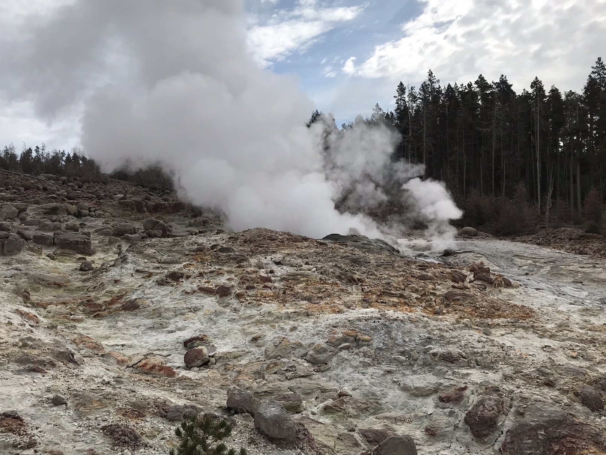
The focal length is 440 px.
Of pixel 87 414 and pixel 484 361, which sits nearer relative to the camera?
pixel 87 414

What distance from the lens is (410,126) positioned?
112ft

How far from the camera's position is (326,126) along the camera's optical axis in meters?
22.0

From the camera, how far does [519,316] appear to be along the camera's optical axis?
7.68 meters

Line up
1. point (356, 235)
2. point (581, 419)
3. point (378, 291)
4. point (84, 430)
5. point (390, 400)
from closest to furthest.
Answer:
point (84, 430) < point (581, 419) < point (390, 400) < point (378, 291) < point (356, 235)

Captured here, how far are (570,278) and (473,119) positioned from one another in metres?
27.2

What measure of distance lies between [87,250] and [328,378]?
360 inches

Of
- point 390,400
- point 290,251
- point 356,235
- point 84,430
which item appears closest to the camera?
point 84,430

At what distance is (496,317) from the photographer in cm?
760

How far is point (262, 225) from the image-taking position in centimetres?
1704

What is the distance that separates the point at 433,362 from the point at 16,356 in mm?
4945

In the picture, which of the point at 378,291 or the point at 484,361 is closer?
the point at 484,361

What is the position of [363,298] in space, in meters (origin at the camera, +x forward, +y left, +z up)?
(8.42, -1.15, -1.35)

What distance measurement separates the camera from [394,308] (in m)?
7.79

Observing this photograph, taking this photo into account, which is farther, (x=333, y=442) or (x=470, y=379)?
(x=470, y=379)

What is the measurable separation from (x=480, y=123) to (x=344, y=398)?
34.9 m

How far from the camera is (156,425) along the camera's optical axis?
3.87 meters

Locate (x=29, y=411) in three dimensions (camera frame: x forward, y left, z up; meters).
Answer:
(3.65, 2.33, -1.57)

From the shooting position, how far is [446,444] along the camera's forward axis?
4.27 meters

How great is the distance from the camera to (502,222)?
22.9 m

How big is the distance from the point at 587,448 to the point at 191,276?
24.7 feet

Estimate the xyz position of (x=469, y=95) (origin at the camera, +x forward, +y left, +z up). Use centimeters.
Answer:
(3732, -1379, 1097)

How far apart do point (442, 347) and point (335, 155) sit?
16670mm
